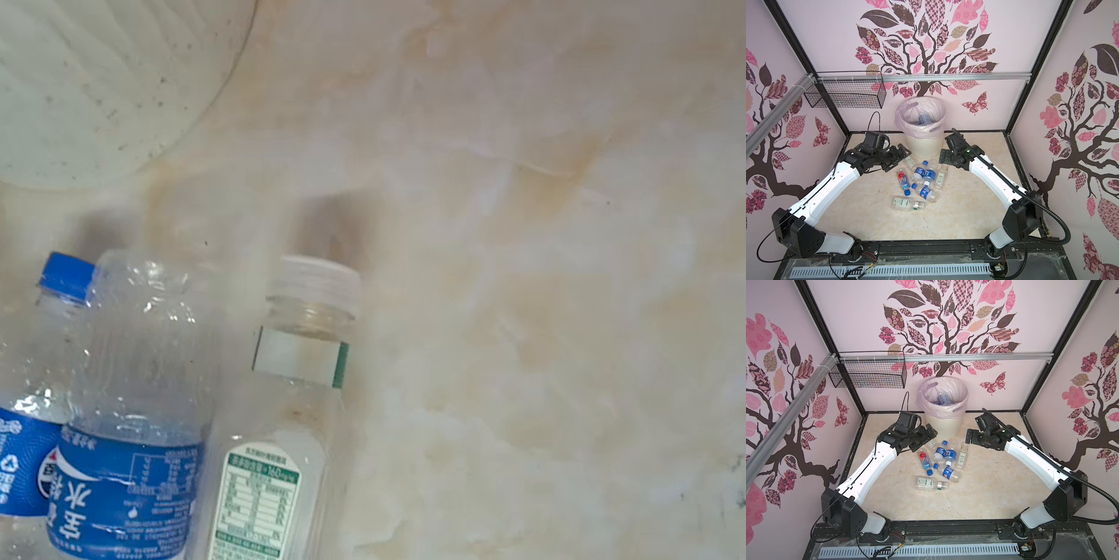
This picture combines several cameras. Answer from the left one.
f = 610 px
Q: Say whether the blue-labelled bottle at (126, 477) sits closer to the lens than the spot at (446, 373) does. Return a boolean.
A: True
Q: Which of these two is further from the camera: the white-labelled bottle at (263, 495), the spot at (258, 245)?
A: The spot at (258, 245) is the farther one.
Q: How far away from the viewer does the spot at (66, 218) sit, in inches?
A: I'd estimate 12.5 in.
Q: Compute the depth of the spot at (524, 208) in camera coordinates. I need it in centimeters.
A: Depth: 29.5 cm.
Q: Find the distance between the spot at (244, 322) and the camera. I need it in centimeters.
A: That's 30.1 cm.
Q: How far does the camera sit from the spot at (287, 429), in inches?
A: About 9.8 in.
